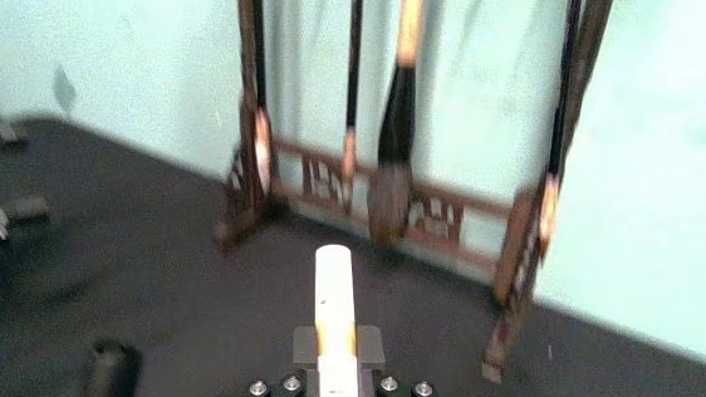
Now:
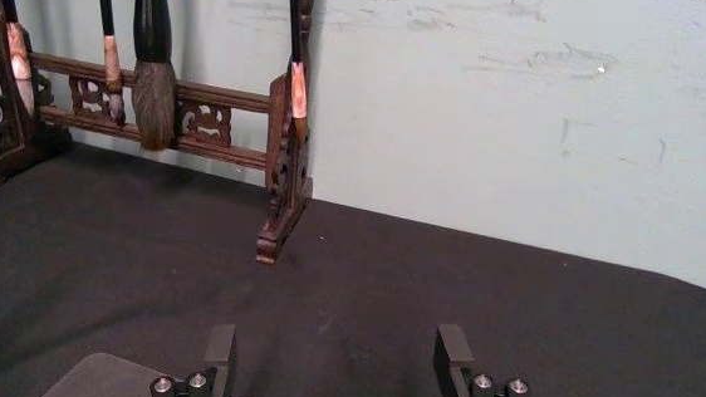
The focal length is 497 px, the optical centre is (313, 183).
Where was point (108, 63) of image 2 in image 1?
[346, 157]
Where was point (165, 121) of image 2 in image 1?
[398, 219]
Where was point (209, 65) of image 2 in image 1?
[435, 155]
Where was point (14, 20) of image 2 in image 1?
[263, 111]
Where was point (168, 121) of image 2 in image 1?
[401, 219]
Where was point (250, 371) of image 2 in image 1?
out of view
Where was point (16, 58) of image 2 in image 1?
[260, 144]
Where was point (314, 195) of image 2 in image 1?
[536, 294]
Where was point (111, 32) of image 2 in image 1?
[352, 129]
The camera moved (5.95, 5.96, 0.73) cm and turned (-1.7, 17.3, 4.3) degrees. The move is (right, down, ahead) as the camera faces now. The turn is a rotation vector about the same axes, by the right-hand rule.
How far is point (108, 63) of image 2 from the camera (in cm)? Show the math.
Match in image 1: (346, 157)
Lens distortion: small
Corrected for the turn = (346, 157) rotated by (1.7, -17.3, -4.3) degrees = (191, 144)
Disparity in x = 191 − 108 = 83 px
Pixels from centre = 191 − 313 = -122 px
Depth = (focal length × move right − pixels from centre × move ahead) / disparity = (497 × 5.95 − (-122) × 0.73) / 83 = (2957.15 − (-89.06)) / 83 = 3046.21 / 83 = 36.7 cm
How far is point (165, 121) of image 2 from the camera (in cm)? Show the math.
Match in image 1: (398, 219)
Lens distortion: small
Corrected for the turn = (398, 219) rotated by (1.7, -17.3, -4.3) degrees = (249, 203)
Disparity in x = 249 − 165 = 84 px
Pixels from centre = 249 − 313 = -64 px
Depth = (focal length × move right − pixels from centre × move ahead) / disparity = (497 × 5.95 − (-64) × 0.73) / 84 = (2957.15 − (-46.72)) / 84 = 3003.87 / 84 = 35.8 cm
